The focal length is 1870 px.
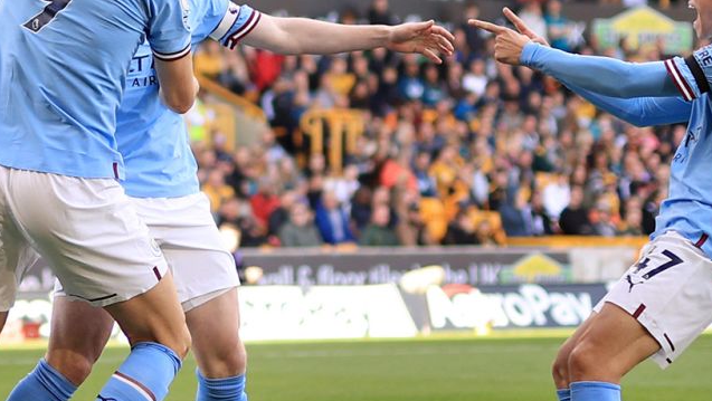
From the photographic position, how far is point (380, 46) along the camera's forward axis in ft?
22.5

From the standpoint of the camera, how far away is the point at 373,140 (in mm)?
29080

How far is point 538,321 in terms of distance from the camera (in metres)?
24.6

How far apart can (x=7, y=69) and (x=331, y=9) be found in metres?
27.8

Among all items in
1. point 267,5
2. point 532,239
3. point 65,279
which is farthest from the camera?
point 267,5

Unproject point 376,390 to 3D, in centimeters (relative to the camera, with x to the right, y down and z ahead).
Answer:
(16, 155, 1520)

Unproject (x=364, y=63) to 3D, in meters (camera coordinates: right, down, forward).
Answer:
(0.15, -2.34, 31.72)

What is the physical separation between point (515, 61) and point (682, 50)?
31.5 metres

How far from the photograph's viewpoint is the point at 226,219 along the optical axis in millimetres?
25168

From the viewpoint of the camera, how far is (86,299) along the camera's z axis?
6017mm

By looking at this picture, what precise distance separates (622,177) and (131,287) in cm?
2503

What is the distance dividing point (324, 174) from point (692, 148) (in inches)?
864

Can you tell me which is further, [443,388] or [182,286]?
[443,388]

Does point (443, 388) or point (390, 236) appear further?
point (390, 236)

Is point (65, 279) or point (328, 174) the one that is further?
point (328, 174)

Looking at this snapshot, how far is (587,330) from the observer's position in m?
6.43

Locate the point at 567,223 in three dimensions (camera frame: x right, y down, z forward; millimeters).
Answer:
(3165, 352, 27975)

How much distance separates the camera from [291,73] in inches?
1261

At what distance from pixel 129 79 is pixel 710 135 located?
6.74 ft

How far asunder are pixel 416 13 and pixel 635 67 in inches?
1122

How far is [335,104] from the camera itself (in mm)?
31221

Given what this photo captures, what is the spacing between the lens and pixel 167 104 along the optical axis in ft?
20.0

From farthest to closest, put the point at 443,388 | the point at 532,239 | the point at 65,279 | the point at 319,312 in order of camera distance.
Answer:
the point at 532,239, the point at 319,312, the point at 443,388, the point at 65,279
